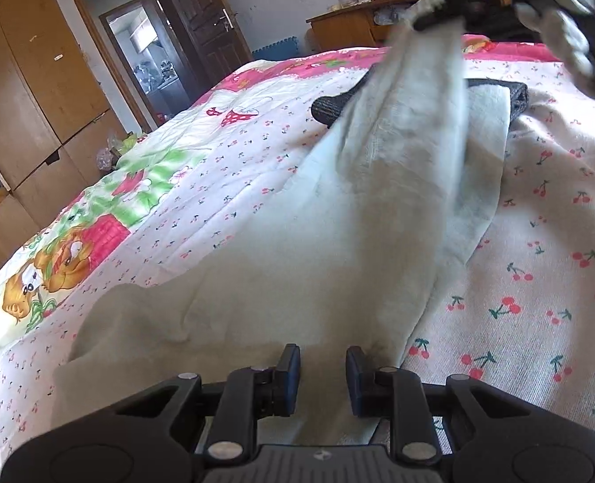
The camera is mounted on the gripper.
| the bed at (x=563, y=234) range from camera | 159 mm |
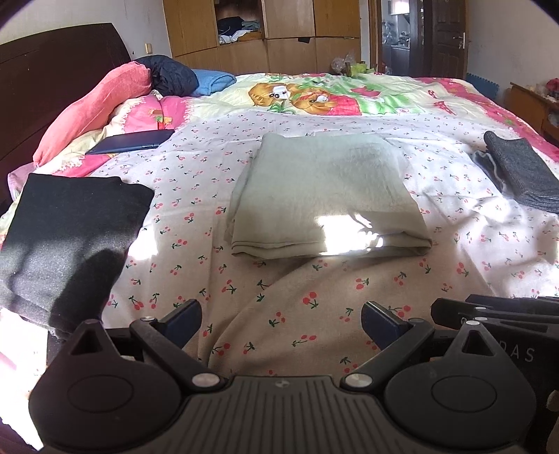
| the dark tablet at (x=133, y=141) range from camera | 577 mm |
